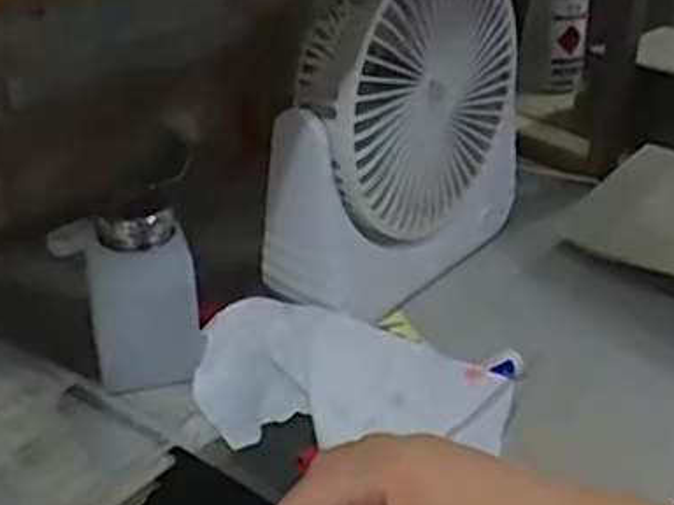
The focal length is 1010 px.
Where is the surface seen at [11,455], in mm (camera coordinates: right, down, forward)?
(-135, 84, 420)

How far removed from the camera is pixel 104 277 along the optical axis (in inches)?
20.18

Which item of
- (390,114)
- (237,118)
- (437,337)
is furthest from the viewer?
(237,118)

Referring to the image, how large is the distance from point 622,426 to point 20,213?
1.505 feet

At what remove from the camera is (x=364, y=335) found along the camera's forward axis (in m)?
0.543

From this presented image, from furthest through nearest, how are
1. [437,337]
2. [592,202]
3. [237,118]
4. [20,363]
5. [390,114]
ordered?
[237,118] > [592,202] > [437,337] > [390,114] > [20,363]

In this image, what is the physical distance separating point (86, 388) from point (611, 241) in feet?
1.095

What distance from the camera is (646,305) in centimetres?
62.6

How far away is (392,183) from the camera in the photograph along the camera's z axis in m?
0.568

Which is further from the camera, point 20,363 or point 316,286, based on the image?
point 316,286

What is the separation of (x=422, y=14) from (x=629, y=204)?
0.209m

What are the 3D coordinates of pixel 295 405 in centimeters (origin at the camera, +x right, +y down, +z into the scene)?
(-2.1, 7.9, 51.8)

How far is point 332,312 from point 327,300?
0.064 feet

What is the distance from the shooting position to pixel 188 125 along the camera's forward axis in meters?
0.827

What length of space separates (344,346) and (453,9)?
0.635 ft

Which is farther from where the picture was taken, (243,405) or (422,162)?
(422,162)

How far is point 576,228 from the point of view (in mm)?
655

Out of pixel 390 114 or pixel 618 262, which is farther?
pixel 618 262

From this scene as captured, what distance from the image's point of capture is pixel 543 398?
58.7cm

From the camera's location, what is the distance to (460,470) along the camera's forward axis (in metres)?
0.392

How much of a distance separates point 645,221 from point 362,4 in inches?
9.38

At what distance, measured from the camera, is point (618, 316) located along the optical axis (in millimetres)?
620

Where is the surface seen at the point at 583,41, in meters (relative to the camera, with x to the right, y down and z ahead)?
(0.229, -0.196, 0.933)
